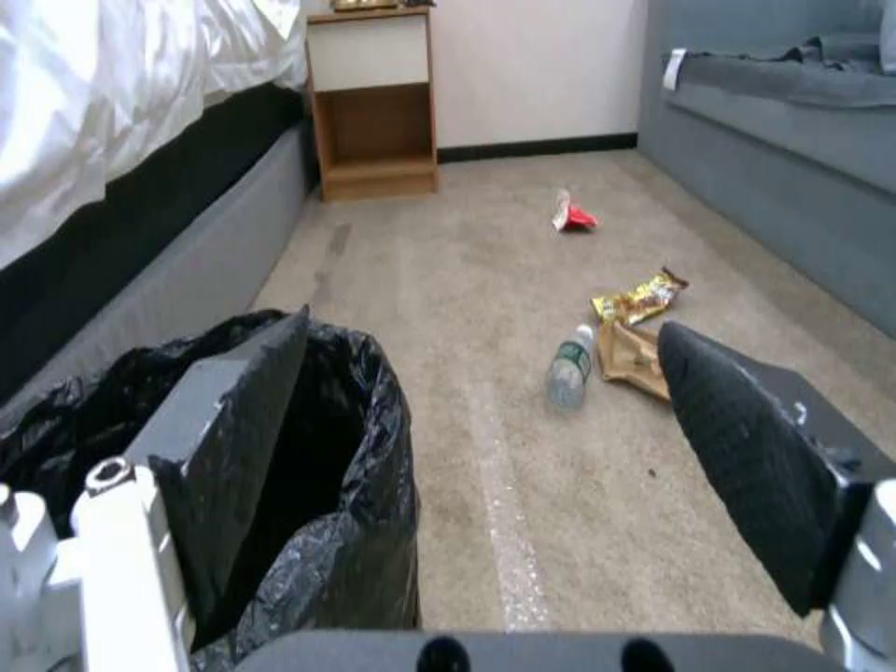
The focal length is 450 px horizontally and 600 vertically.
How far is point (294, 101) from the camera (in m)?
1.547
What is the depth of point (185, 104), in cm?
73.1
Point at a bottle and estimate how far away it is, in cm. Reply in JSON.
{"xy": [570, 370], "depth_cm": 69.1}
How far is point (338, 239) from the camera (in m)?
1.293
